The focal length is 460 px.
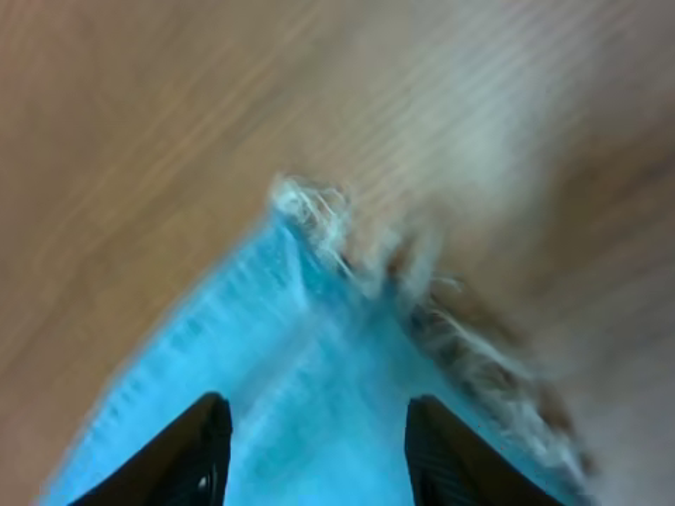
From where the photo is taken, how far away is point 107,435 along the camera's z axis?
0.259m

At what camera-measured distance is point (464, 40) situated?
0.469 feet

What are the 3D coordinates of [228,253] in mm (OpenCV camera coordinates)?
(-47, 0, 196)

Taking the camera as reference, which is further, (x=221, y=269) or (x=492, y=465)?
(x=221, y=269)

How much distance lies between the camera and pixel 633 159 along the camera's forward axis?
133 mm

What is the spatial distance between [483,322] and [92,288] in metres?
0.197

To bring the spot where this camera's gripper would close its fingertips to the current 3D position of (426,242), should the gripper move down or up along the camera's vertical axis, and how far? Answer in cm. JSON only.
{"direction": "up", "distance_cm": 3.8}

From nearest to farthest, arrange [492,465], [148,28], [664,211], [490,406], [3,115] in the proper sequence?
[492,465]
[664,211]
[490,406]
[148,28]
[3,115]

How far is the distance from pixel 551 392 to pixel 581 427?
0.015m

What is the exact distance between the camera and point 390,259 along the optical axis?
0.168 meters

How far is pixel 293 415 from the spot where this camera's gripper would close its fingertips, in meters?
0.114

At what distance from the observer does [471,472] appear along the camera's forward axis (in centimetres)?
6.2

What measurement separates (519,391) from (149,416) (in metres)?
0.187

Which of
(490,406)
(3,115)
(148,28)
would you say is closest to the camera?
(490,406)

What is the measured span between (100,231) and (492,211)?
0.610 ft

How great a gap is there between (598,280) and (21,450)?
36.2 cm

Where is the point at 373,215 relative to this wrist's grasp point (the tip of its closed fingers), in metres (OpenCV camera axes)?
(0.017, -0.048, 0.073)

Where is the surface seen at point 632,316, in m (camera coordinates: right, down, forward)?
(0.089, 0.019, 0.142)

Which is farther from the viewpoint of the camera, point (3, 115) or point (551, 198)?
point (3, 115)

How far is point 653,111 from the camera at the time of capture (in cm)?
12.9

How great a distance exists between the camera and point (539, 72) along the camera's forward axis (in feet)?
0.451

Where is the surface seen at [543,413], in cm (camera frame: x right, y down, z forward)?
(7.0, 5.5, 15.9)

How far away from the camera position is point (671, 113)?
0.419ft

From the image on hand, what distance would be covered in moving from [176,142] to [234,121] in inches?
1.25

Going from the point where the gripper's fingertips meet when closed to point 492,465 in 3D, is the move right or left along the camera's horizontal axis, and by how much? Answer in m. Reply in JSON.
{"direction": "right", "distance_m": 0.026}

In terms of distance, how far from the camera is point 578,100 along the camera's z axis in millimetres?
135
